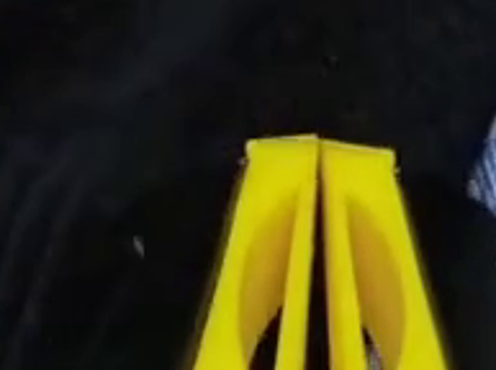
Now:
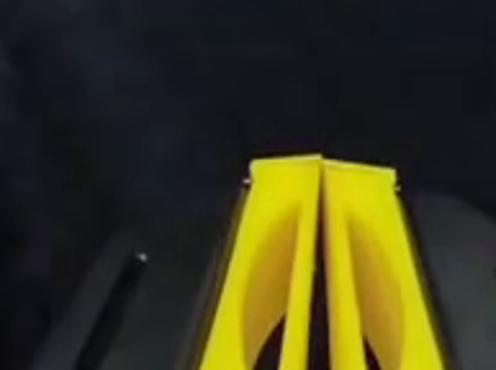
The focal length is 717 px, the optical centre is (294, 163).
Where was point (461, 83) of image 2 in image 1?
out of view
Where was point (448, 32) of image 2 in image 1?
out of view
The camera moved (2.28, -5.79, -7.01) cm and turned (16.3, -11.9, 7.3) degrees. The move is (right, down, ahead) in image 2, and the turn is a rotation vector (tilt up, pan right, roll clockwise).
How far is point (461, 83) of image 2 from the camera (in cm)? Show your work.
Match in image 1: out of view, so can't triangulate
Depth ≈ 20.0 cm
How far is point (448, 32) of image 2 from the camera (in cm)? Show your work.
Match in image 1: out of view, so can't triangulate
Depth ≈ 20.2 cm
